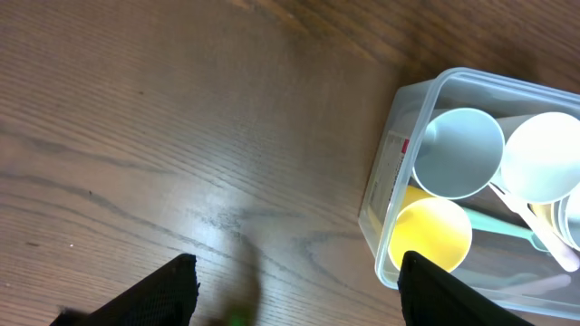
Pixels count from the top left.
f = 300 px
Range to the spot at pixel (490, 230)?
35.6 cm
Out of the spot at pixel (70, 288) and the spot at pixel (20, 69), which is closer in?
The spot at pixel (20, 69)
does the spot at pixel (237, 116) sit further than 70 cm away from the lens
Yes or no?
No
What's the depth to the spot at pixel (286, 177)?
32.3 cm
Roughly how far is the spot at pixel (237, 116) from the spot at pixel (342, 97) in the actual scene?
11.0 cm
